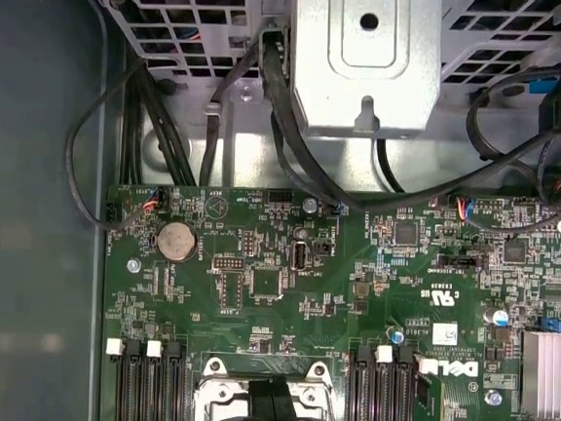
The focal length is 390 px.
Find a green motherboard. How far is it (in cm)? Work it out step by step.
Pixel: (272, 282)
Endpoints: (103, 320), (526, 331)
Span in pixels = sqrt((526 - 103)**2 + (331 - 320)**2) = 423 px
Actual span ~ 22.7 cm
Distance = focal length * actual span / span in pixels = 390 * 22.7 / 423 = 20.9 cm
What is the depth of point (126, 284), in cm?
21.1
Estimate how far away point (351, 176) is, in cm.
22.2
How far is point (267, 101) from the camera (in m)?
0.22
